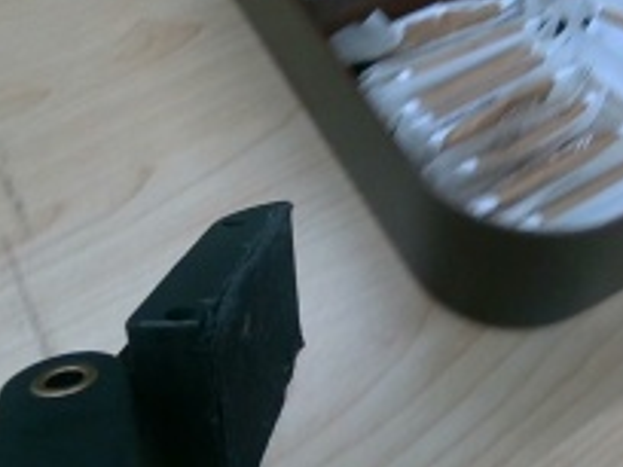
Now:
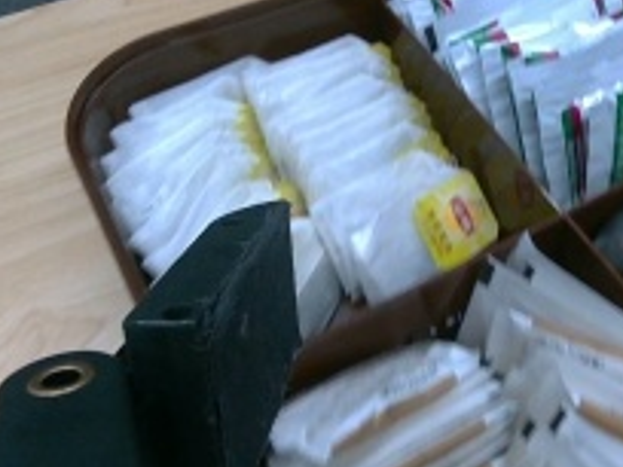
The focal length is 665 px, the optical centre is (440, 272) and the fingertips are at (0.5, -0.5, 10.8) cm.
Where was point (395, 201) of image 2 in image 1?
out of view
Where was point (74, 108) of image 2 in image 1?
out of view
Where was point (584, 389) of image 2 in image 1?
[607, 2]
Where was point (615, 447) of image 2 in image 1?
out of view
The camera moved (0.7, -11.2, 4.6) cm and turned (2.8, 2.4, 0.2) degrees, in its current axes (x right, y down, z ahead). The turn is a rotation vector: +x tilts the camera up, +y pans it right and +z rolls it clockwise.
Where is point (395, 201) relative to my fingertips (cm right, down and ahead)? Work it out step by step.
Match in image 1: out of view, so can't triangulate
Estimated depth ≈ 23.4 cm
Right of the camera = (x - centre x) · depth / focal length = (395 - 440) · 23.4 / 665 = -1.6 cm
Down from the camera = (y - centre y) · depth / focal length = (201 - 272) · 23.4 / 665 = -2.5 cm
From the fingertips = (right, down, depth) - fingertips = (-1.6, -2.5, 23.4) - (0.5, -0.5, 10.8) = (-2.1, -2.0, 12.6) cm
If I closed now, would that point be between the fingertips? no
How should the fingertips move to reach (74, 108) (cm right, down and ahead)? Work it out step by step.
Match in image 1: out of view, so can't triangulate
Estimated depth ≈ 20.9 cm
Right of the camera = (x - centre x) · depth / focal length = (74 - 440) · 20.9 / 665 = -11.5 cm
Down from the camera = (y - centre y) · depth / focal length = (108 - 272) · 20.9 / 665 = -5.2 cm
From the fingertips = (right, down, depth) - fingertips = (-11.5, -5.2, 20.9) - (0.5, -0.5, 10.8) = (-12.0, -4.7, 10.1) cm
If I closed now, would that point be between the fingertips? no
